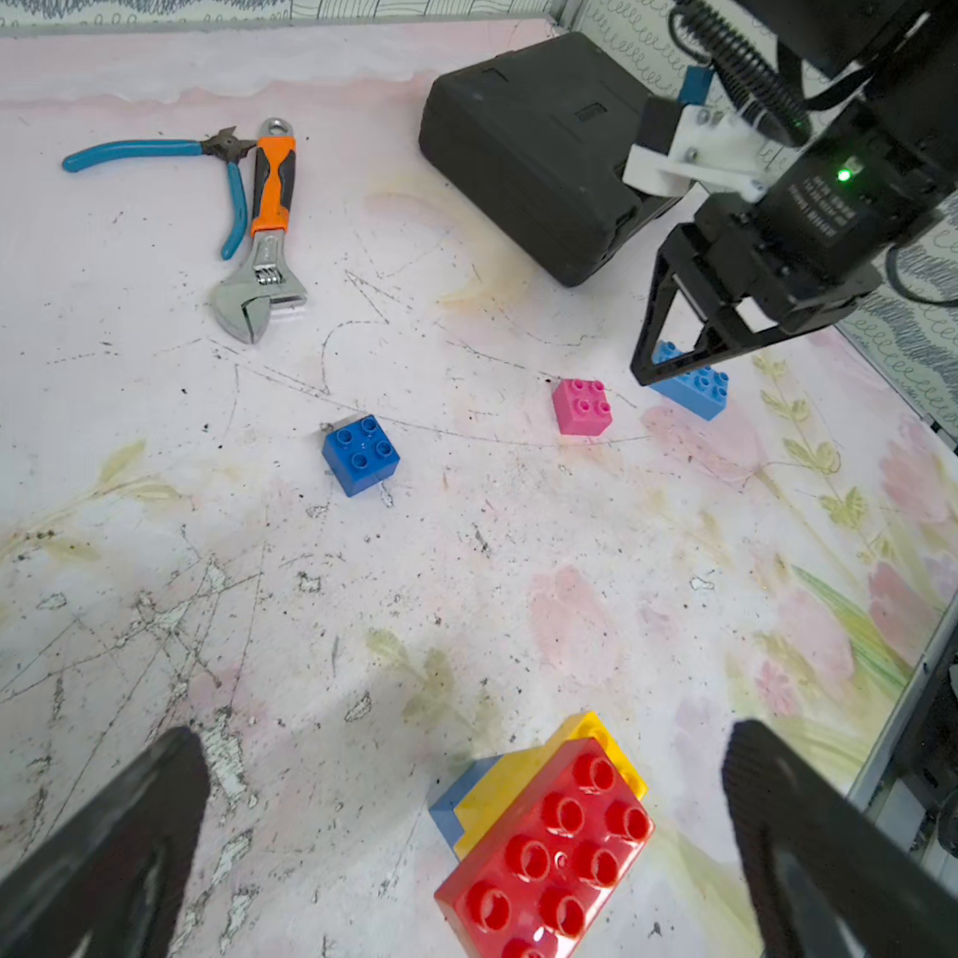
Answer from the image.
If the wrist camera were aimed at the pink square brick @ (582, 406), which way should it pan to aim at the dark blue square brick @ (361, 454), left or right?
left

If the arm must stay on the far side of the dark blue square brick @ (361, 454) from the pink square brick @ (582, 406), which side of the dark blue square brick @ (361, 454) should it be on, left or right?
left

